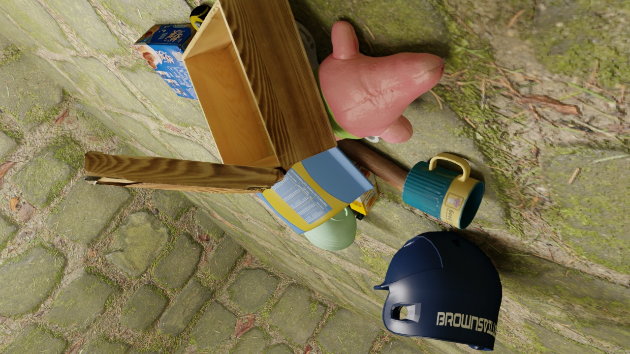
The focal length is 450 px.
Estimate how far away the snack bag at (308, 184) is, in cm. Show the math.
Edge pixels: (279, 216), (354, 163)
True size ≈ 18.0 cm
Size in the image = sqrt((354 - 279)^2 + (216 - 163)^2) = 92 px
Distance = focal length * true size / size in the image = 450 * 18.0 / 92 = 88.0 cm
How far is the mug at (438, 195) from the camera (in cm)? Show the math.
Edge pixels: (408, 172), (479, 206)
True size ≈ 12.7 cm
Size in the image = sqrt((479 - 408)^2 + (206 - 172)^2) = 79 px
Distance = focal length * true size / size in the image = 450 * 12.7 / 79 = 72.3 cm
